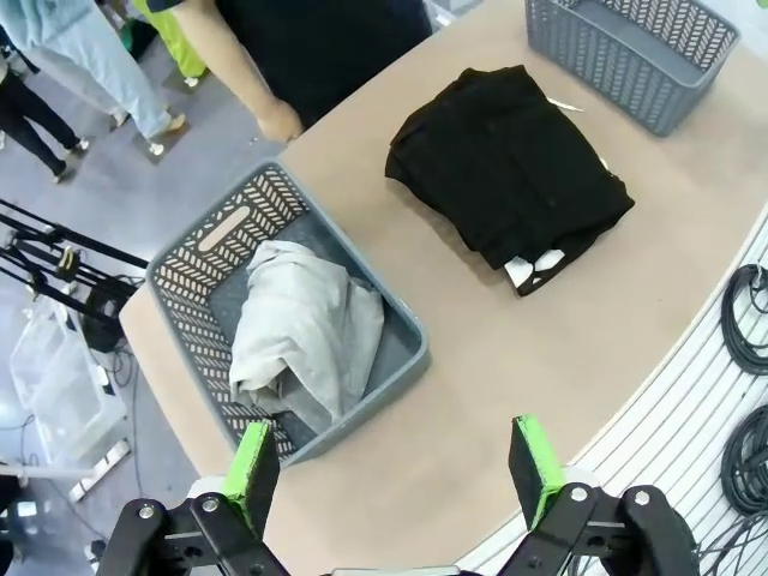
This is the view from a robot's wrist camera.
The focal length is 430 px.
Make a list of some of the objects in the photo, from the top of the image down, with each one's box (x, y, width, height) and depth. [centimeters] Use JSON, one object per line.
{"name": "gray plastic basket", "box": [526, 0, 214, 136], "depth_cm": 54.8}
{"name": "folded black garment", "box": [385, 66, 249, 229], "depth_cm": 47.4}
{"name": "gray plastic basket", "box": [148, 162, 280, 304], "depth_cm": 56.9}
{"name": "light gray cloth", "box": [229, 241, 155, 192], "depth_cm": 42.8}
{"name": "coiled black cable", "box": [721, 264, 47, 112], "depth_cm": 54.0}
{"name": "clear plastic bin", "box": [10, 299, 116, 165], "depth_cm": 168.0}
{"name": "white power strip", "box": [68, 440, 63, 63], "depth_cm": 152.2}

